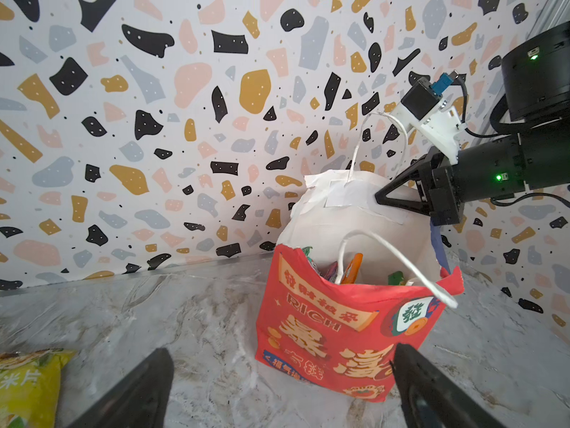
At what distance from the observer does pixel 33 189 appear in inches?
13.59

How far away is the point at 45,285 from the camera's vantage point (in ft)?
1.40

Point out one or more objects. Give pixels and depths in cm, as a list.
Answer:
- yellow packet (1,390): 26.5 cm

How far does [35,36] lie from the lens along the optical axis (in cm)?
27.8

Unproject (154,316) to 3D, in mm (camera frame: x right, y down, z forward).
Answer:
(-229, 168, 414)

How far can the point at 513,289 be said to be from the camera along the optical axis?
23.48 inches

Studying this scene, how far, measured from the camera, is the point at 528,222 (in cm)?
57.0

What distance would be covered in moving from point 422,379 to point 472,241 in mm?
797

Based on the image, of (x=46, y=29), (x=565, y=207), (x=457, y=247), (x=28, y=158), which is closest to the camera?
(x=46, y=29)

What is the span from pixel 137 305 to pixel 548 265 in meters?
0.87

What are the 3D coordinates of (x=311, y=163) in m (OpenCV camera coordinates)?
(0.057, -0.102, 0.524)

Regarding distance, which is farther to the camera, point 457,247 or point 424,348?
point 457,247

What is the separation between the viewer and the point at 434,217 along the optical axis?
269mm

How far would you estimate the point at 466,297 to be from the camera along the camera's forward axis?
0.54m

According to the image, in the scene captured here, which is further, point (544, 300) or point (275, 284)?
point (544, 300)

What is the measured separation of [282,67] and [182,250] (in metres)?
0.38

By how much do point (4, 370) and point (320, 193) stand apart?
0.44 meters

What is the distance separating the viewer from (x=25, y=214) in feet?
1.16
